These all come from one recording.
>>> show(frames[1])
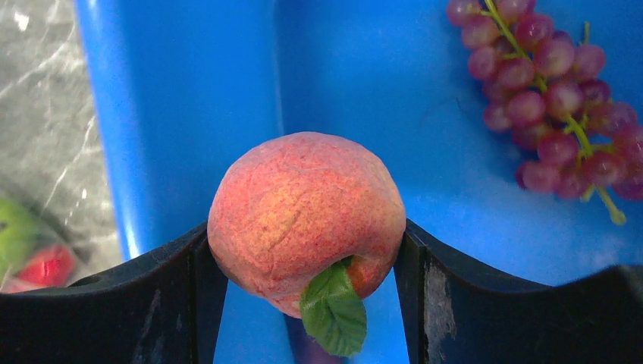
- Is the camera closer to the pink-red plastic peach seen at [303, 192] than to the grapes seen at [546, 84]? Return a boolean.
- True
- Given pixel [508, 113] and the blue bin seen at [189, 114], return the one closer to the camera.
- The blue bin seen at [189, 114]
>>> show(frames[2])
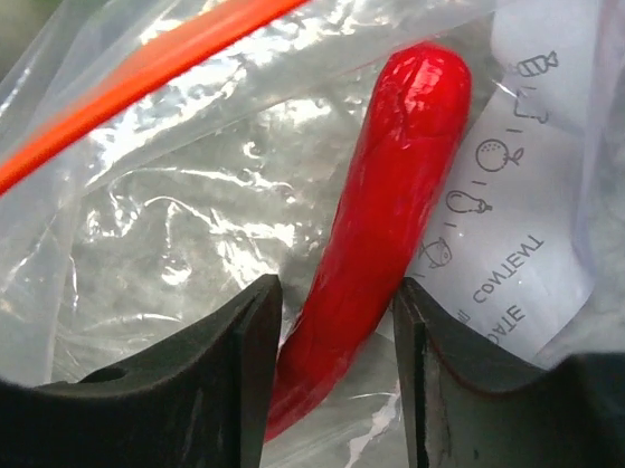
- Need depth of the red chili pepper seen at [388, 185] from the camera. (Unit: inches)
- Around 4.8 in
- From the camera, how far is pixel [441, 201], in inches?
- Around 5.3 in
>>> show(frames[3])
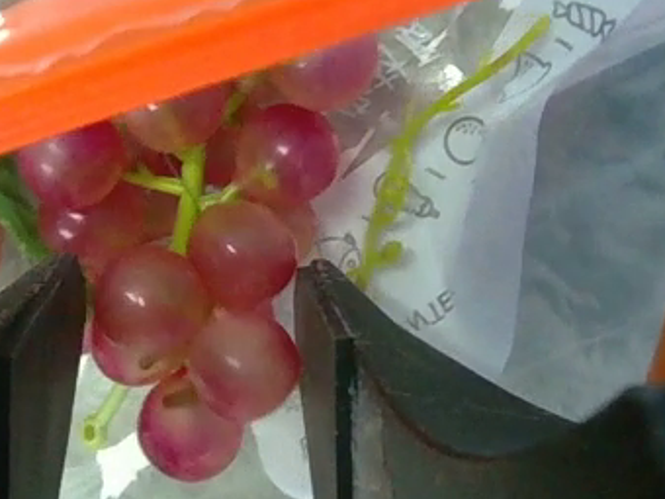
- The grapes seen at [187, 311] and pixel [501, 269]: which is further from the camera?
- Pixel [501, 269]
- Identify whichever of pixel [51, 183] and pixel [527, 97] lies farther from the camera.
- Pixel [527, 97]
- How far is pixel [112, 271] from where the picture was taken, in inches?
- Around 5.3 in
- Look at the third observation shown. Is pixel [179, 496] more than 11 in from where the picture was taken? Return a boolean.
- False
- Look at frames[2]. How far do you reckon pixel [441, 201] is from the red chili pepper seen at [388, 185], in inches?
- Around 0.9 in
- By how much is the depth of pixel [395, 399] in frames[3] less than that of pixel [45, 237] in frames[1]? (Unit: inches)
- 6.4 in
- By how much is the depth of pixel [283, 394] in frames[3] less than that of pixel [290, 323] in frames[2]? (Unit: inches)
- 0.8 in
